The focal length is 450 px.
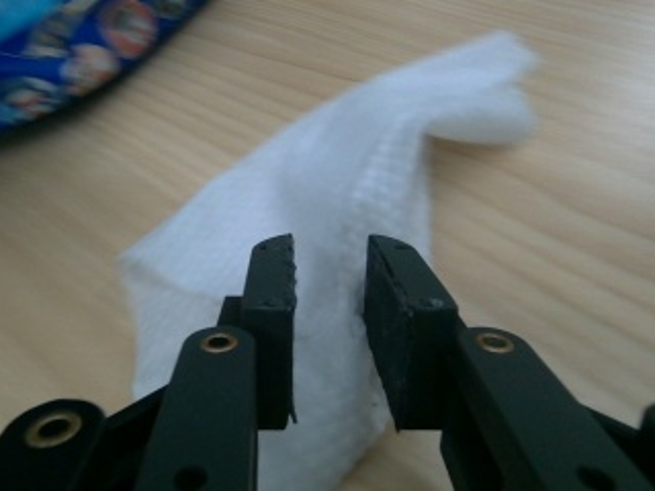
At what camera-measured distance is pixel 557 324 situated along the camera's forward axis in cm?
11.6

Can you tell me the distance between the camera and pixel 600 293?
0.119 m

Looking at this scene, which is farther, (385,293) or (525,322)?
(525,322)

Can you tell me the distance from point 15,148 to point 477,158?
164 millimetres

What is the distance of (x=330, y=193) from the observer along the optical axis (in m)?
0.115

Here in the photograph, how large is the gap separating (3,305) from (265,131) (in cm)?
9.9

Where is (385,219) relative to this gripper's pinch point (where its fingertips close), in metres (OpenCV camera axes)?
(0.014, -0.012, -0.006)

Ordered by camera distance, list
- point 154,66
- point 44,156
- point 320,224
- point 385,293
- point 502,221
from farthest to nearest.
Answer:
1. point 154,66
2. point 44,156
3. point 502,221
4. point 320,224
5. point 385,293

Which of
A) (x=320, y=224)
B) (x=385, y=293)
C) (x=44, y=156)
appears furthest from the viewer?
(x=44, y=156)

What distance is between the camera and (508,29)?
0.172m

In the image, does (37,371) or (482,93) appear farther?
(482,93)

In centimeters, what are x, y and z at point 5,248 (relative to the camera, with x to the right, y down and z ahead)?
(-10.4, 0.1, 13.5)

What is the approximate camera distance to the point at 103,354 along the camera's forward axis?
4.59 inches

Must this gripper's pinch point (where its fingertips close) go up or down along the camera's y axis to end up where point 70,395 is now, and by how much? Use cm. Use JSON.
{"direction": "down", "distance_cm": 3.3}

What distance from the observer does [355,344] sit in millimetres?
93

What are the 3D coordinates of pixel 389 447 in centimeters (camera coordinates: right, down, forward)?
(1.3, 4.2, 9.4)

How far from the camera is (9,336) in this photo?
0.120 metres

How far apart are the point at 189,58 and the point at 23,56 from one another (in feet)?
0.196

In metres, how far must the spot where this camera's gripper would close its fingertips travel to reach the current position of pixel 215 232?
0.034

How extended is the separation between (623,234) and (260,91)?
0.124 metres

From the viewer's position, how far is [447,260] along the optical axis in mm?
126

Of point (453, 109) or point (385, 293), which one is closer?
point (385, 293)

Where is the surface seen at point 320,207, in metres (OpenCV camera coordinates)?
(-0.002, -0.010, 0.114)

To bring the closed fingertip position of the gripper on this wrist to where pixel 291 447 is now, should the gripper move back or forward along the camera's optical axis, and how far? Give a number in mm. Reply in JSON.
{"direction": "back", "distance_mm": 28}

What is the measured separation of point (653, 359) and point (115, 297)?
0.140 metres

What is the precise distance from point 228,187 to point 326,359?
0.069m

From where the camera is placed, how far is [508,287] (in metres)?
0.121
